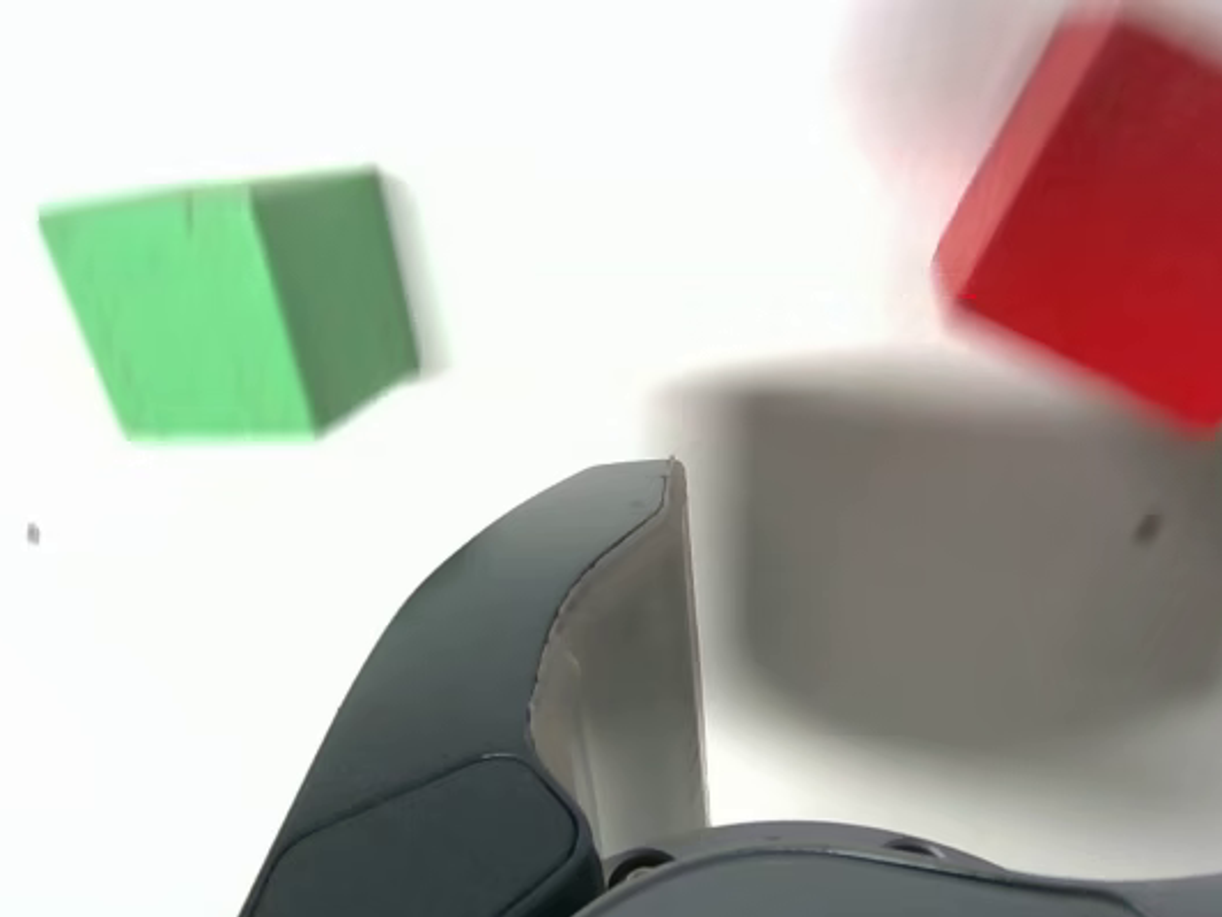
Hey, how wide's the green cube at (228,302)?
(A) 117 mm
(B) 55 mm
B

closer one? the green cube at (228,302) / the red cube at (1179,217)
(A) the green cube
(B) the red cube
B

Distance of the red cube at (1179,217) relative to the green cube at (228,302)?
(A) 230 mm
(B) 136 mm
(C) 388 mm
B

